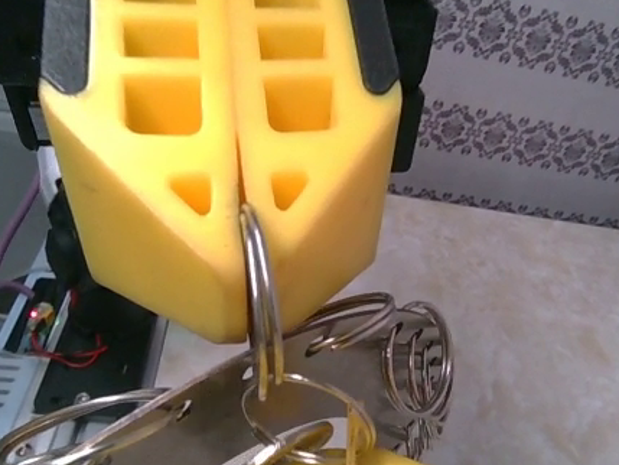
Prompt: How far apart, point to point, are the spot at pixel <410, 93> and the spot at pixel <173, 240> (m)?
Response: Roughly 0.089 metres in a straight line.

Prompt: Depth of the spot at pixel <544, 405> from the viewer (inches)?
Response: 20.1 inches, roughly.

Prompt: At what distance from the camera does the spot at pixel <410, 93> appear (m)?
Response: 0.143 metres, roughly.

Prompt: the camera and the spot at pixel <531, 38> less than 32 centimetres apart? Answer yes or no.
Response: no

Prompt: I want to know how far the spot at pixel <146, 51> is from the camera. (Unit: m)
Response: It's 0.087 metres away.

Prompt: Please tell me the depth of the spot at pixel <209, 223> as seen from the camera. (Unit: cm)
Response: Maybe 7.1 centimetres.

